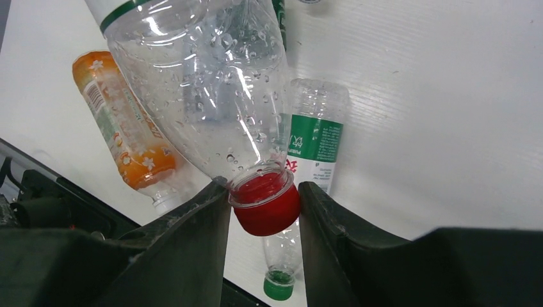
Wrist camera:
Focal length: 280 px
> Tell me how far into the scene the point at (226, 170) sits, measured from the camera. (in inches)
4.7
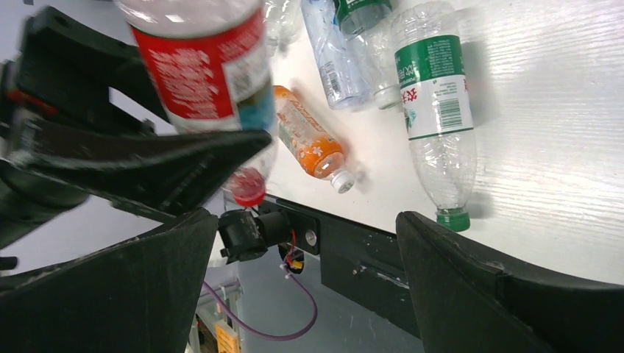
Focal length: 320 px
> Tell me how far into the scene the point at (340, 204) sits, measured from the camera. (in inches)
20.1
